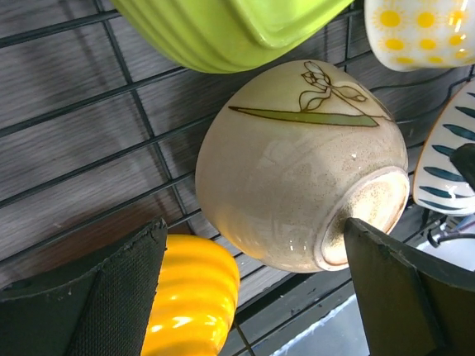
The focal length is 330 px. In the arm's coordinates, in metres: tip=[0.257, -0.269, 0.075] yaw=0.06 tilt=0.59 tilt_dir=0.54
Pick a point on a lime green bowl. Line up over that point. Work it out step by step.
Lime green bowl: at (254, 25)
Spot straight below the gripper: (257, 219)
Error right in the picture ≈ -0.007 m
Error up in the picture ≈ 0.085 m
Picture right, in the arm's axes = (cos(yaw), sin(yaw)) = (cos(0.06), sin(0.06)) = (0.998, 0.060)
Picture up, in the arm's axes = (-sin(yaw), cos(yaw)) = (-0.060, 0.998)
Move = error right × picture right + error up × picture up = -0.007 × (0.998, 0.060) + 0.085 × (-0.060, 0.998) = (-0.012, 0.084) m
New position = tip + move = (0.257, -0.269) + (-0.012, 0.084) = (0.245, -0.185) m
Length of the move = √((-0.012)² + 0.084²) = 0.085 m
Lined up to begin with (within 0.02 m)? 0.085 ≥ 0.02, so no
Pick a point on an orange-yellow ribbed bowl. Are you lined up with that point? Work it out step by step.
Orange-yellow ribbed bowl: at (197, 291)
Spot straight below the gripper: (257, 219)
Error right in the picture ≈ -0.031 m
Error up in the picture ≈ -0.043 m
Picture right, in the arm's axes = (cos(yaw), sin(yaw)) = (cos(0.06), sin(0.06)) = (0.998, 0.060)
Picture up, in the arm's axes = (-sin(yaw), cos(yaw)) = (-0.060, 0.998)
Move = error right × picture right + error up × picture up = -0.031 × (0.998, 0.060) + (-0.043) × (-0.060, 0.998) = (-0.028, -0.045) m
New position = tip + move = (0.257, -0.269) + (-0.028, -0.045) = (0.229, -0.314) m
Length of the move = √((-0.028)² + (-0.045)²) = 0.053 m
Lined up (within 0.02 m)? 0.053 ≥ 0.02, so no
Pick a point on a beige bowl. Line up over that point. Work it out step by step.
Beige bowl: at (303, 153)
Spot straight below the gripper: (257, 219)
Error right in the picture ≈ 0.017 m
Error up in the picture ≈ 0.035 m
Picture right, in the arm's axes = (cos(yaw), sin(yaw)) = (cos(0.06), sin(0.06)) = (0.998, 0.060)
Picture up, in the arm's axes = (-sin(yaw), cos(yaw)) = (-0.060, 0.998)
Move = error right × picture right + error up × picture up = 0.017 × (0.998, 0.060) + 0.035 × (-0.060, 0.998) = (0.015, 0.036) m
New position = tip + move = (0.257, -0.269) + (0.015, 0.036) = (0.272, -0.233) m
Length of the move = √(0.015² + 0.036²) = 0.039 m
Lined up to begin with (within 0.02 m)? 0.039 ≥ 0.02, so no
